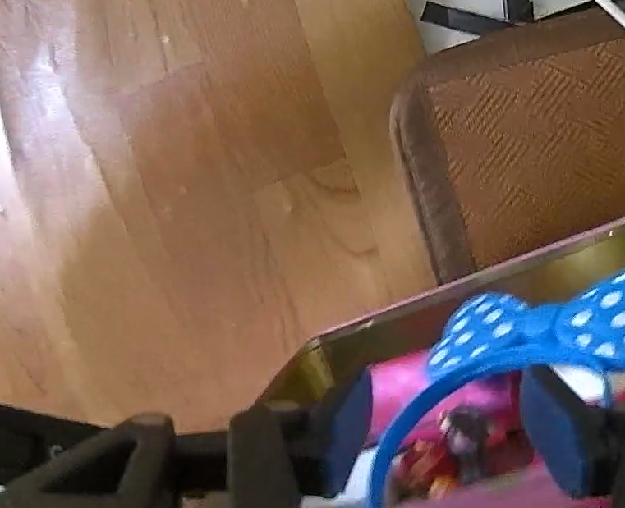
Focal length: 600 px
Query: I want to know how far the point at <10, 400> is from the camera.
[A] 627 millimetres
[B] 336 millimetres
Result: A
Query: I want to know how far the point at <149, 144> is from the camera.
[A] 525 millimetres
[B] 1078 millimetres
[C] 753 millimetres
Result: A
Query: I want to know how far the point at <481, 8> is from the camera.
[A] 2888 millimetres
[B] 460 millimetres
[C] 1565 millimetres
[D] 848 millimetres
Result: B
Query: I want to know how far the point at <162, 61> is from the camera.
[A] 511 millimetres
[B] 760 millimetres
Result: A
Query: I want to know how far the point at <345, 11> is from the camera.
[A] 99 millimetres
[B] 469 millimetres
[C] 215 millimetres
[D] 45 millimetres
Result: B
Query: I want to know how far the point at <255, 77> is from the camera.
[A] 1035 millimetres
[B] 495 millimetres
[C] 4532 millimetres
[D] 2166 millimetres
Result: B
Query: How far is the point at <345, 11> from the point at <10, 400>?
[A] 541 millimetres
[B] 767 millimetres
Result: A
